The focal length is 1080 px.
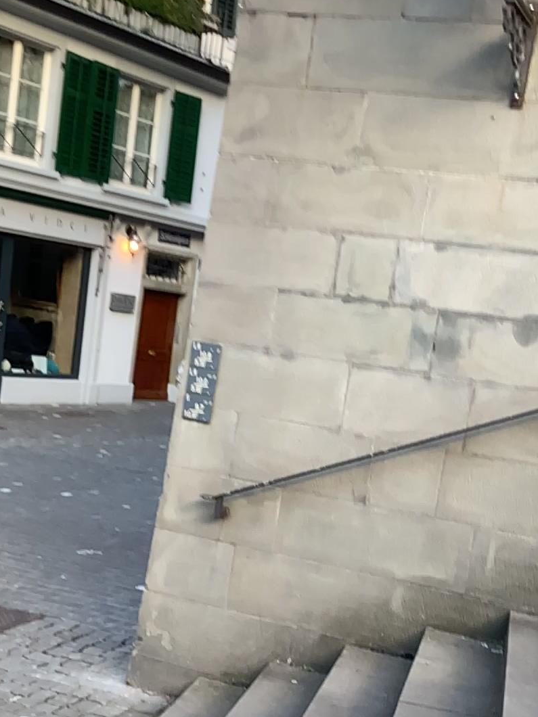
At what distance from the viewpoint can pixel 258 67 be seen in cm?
485

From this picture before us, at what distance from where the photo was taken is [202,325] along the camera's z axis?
4926 mm

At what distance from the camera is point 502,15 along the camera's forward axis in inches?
173

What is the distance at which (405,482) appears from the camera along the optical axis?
450cm

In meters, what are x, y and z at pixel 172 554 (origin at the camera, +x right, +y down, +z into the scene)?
(-0.44, 0.89, 4.92)

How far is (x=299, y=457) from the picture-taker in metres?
4.68

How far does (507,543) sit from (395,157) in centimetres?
167

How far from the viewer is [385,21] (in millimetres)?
4631

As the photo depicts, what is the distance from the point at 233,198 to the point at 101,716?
2.29 metres

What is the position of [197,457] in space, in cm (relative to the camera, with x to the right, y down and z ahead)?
(-32, 45, 489)

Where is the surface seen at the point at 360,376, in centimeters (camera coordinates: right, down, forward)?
(39, 8, 460)

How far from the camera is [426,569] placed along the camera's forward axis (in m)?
4.45

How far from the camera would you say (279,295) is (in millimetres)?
4771

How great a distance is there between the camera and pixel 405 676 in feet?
12.9
